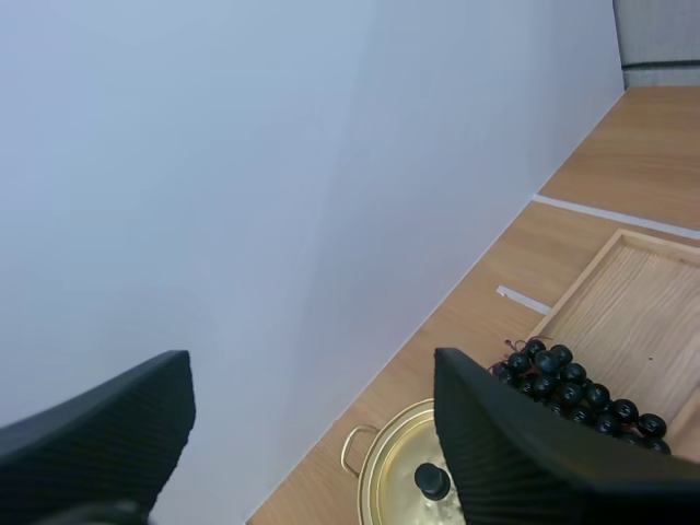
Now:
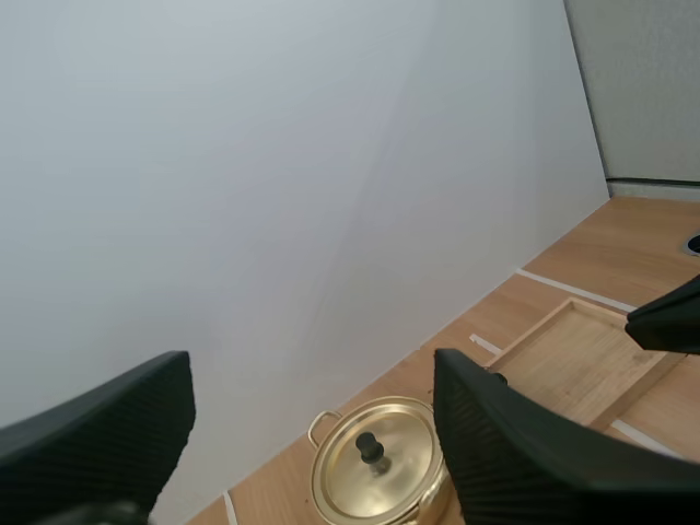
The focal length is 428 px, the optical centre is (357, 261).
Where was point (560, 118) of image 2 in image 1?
out of view
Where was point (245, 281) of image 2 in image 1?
[125, 224]
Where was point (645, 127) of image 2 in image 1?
out of view
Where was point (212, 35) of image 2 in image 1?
out of view
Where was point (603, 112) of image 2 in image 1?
out of view
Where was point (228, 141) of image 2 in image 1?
out of view
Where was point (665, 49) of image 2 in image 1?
out of view
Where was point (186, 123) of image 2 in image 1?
out of view
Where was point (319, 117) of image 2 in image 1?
out of view
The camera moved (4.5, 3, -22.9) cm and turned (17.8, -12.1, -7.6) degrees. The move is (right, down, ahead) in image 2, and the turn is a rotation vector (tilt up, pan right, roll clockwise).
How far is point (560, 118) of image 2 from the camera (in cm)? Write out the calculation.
Match in image 1: out of view, so can't triangulate
Depth by eye ~ 71.6 cm
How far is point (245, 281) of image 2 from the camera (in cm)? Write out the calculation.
Match in image 1: (125, 224)
Lens distortion: small
With the camera's turn undone = (125, 224) rotated by (-17.8, 12.1, 7.6) degrees = (227, 333)
Disparity in y = 333 - 281 = 52 px
Pixels from centre = 333 - 261 = 72 px
Depth = (focal length * move down - pixels from centre * move ahead) / disparity = (428 * 3 - 72 * (-22.9)) / 52 = (1284 - (-1648.8)) / 52 = 2932.8 / 52 = 56.4 cm
